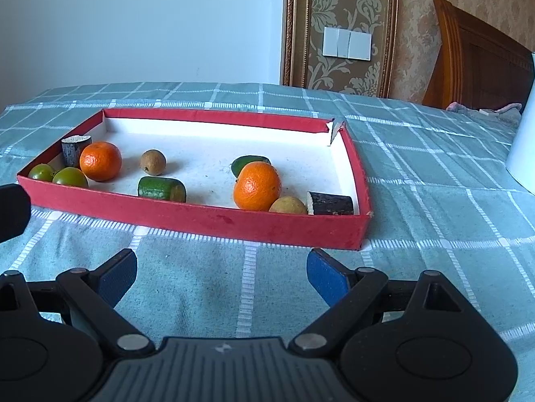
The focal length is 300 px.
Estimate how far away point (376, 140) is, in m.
0.409
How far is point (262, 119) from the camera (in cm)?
37.3
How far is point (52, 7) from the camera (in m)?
0.700
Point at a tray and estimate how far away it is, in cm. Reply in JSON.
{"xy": [199, 143], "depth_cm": 37.0}
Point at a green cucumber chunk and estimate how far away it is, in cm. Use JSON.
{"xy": [168, 189], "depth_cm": 23.8}
